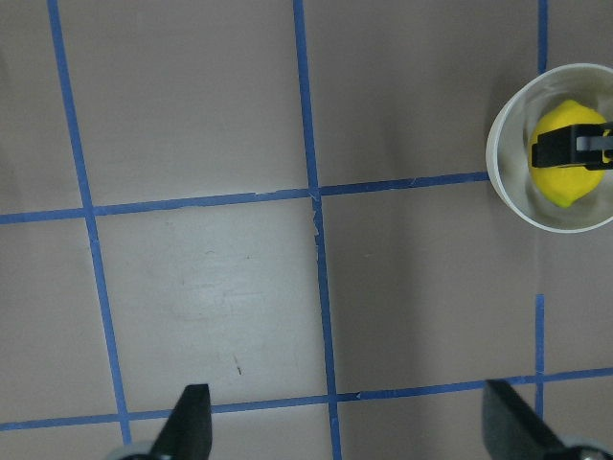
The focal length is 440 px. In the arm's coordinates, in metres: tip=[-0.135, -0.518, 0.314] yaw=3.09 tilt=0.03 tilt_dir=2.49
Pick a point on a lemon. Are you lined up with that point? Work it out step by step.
Lemon: pixel (562, 186)
Going straight down, the gripper lands at: (314, 245)
Offset right in the image ≈ 0.234 m
Offset up in the image ≈ 0.060 m
Image right, in the arm's axes = (cos(yaw), sin(yaw)) = (cos(3.09), sin(3.09)) = (-0.999, 0.052)
Image up, in the arm's axes = (-sin(yaw), cos(yaw)) = (-0.052, -0.999)
Move = offset right × image right + offset up × image up = 0.234 × (-0.999, 0.052) + 0.060 × (-0.052, -0.999) = (-0.237, -0.048) m
Goal = tip + move = (-0.135, -0.518) + (-0.237, -0.048) = (-0.372, -0.566) m
Length of the move = √((-0.237)² + (-0.048)²) = 0.242 m
Lined up (within 0.02 m)? 0.242 ≥ 0.02, so no
